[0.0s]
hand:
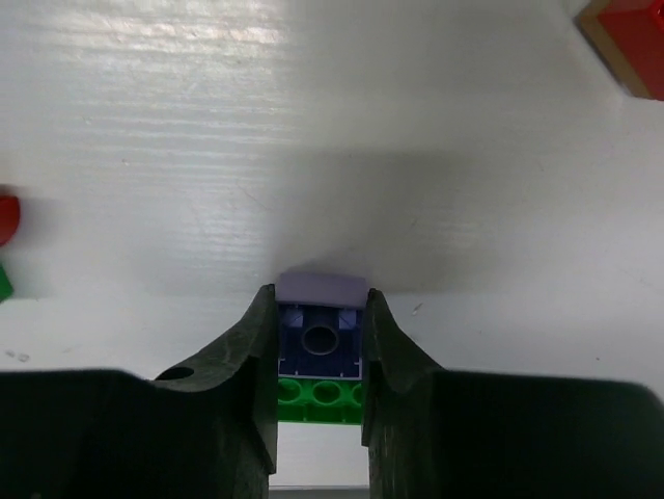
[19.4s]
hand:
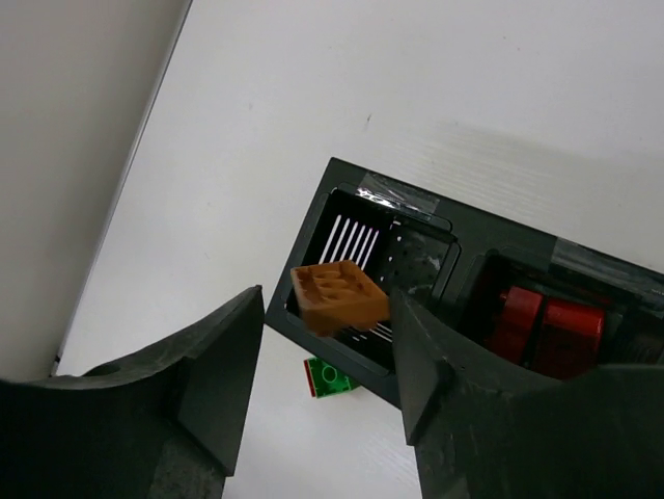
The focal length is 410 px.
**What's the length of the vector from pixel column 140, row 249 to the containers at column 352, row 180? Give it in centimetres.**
36.6 centimetres

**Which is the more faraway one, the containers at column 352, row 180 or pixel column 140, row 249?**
pixel column 140, row 249

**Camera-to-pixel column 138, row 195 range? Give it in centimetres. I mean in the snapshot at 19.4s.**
50.6 centimetres

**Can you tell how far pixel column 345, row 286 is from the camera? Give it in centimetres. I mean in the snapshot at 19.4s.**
16.3 centimetres

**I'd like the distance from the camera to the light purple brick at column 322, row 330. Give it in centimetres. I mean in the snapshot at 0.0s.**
14.4 centimetres

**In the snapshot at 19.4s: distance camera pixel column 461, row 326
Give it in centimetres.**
19.9 centimetres

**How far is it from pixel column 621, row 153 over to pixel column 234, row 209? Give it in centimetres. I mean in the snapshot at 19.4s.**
34.6 centimetres

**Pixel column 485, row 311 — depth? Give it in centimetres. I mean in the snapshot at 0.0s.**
16.2 centimetres

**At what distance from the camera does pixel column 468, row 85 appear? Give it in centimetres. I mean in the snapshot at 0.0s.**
12.5 centimetres

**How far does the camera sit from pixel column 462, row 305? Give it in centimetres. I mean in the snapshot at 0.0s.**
16.0 centimetres

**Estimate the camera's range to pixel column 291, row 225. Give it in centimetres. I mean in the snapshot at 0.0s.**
14.4 centimetres

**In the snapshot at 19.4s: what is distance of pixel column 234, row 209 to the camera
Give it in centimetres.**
43.3 centimetres

